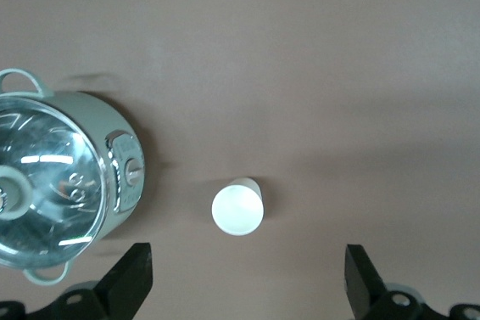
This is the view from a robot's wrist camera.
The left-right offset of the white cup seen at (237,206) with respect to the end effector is 1.5 inches left.
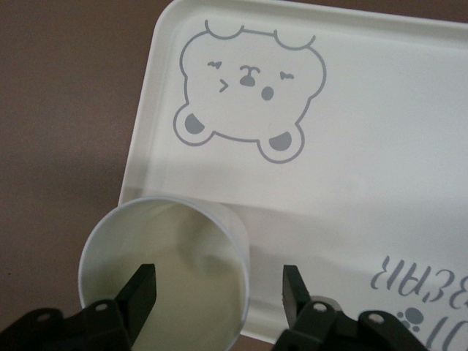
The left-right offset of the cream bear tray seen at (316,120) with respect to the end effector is 2.5 inches right.
